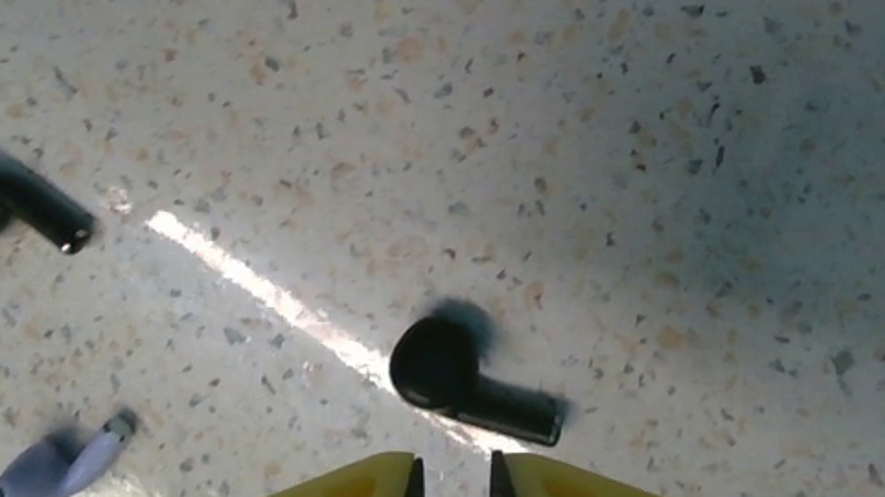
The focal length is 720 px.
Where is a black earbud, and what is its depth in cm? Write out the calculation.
Position in the image: (436, 378)
Endpoints: (395, 351), (558, 403)
Size in the image = √((558 - 395)² + (403 - 351)²) = 171 px
True size ≈ 3.1 cm
Distance = focal length · true size / size in the image = 720 · 3.1 / 171 = 13.1 cm
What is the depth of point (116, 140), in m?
0.141
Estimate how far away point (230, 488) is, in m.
0.153
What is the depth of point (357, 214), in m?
0.132
